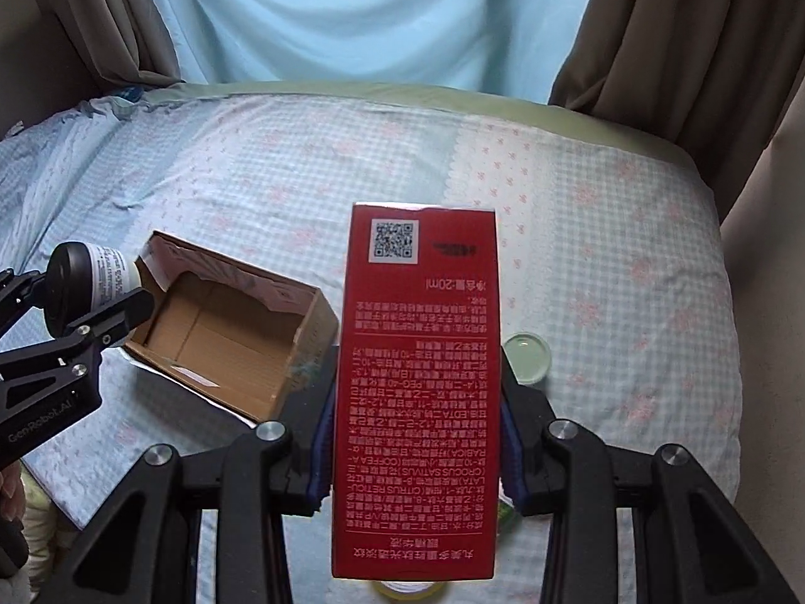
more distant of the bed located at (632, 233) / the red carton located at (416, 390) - the bed
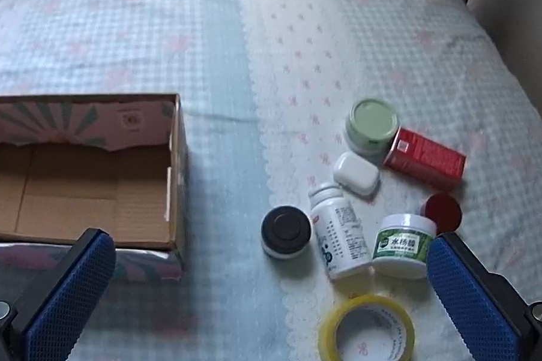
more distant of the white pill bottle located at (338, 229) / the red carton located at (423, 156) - the red carton
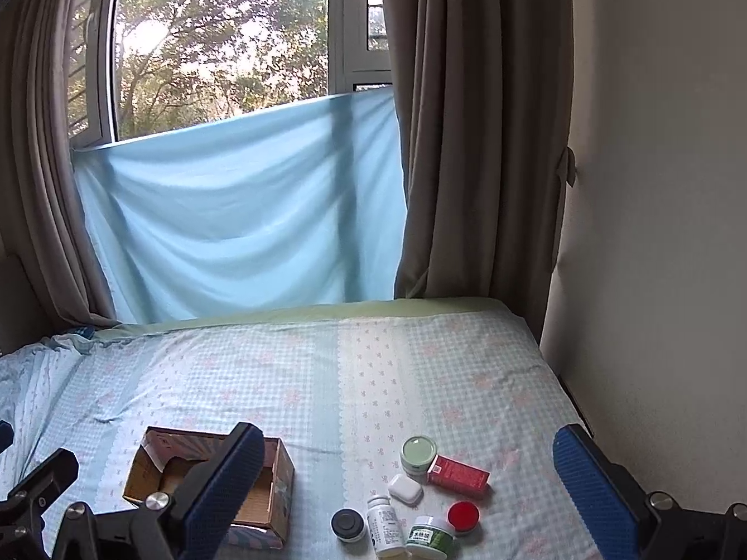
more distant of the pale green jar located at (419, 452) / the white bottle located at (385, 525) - the pale green jar
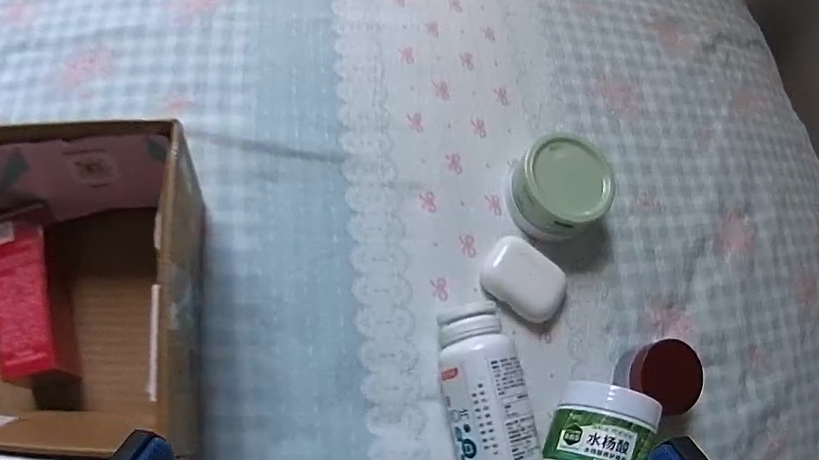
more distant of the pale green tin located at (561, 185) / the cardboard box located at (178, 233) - the pale green tin
